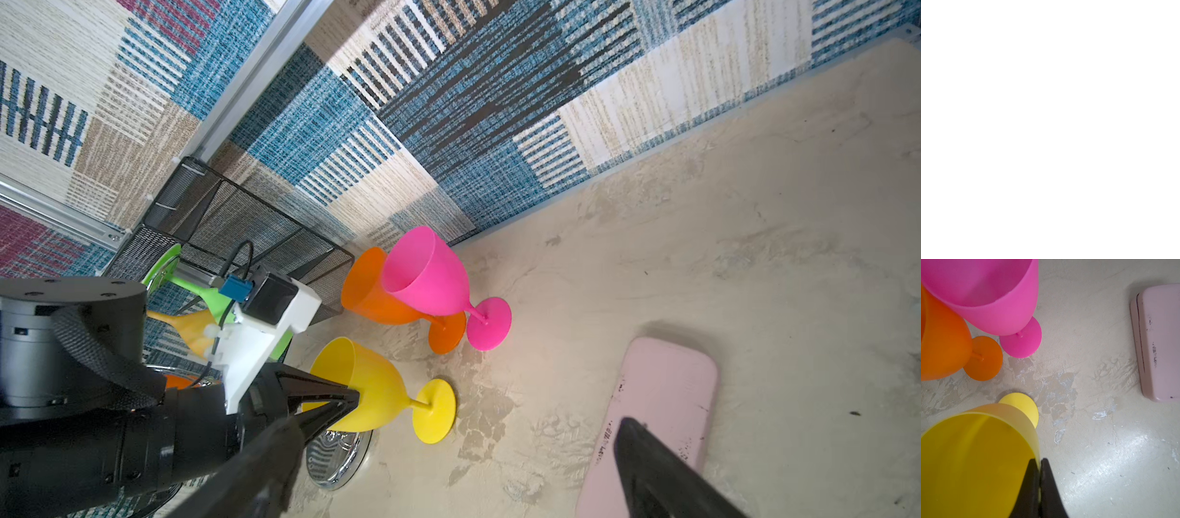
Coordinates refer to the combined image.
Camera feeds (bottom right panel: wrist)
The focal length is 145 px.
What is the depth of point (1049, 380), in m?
0.25
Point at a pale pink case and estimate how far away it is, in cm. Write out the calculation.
Pixel: (1166, 344)
Endpoints: (1157, 285), (1172, 401)
Apparent size = √((1172 - 1157)² + (401 - 285)²) = 117 px
Physical size ≈ 16.4 cm
Depth = focal length · physical size / apparent size = 145 · 16.4 / 117 = 20.3 cm
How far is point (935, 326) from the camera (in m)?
0.10
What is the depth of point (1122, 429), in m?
0.24
